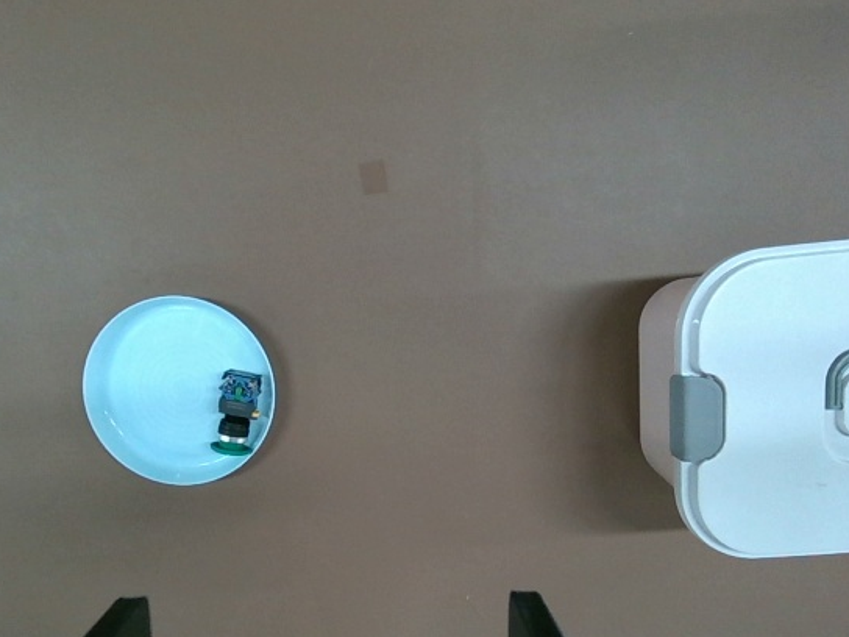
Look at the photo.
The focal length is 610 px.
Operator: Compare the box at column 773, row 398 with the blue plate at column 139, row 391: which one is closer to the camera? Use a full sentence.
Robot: Of the box at column 773, row 398 and the blue plate at column 139, row 391, the lower depth value goes to the box.
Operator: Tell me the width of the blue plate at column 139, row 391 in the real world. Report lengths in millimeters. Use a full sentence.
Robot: In reality, the blue plate at column 139, row 391 is 186 mm wide.
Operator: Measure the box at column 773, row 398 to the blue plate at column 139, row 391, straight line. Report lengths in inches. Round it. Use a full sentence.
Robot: The segment joining the box at column 773, row 398 and the blue plate at column 139, row 391 has a length of 21 in.
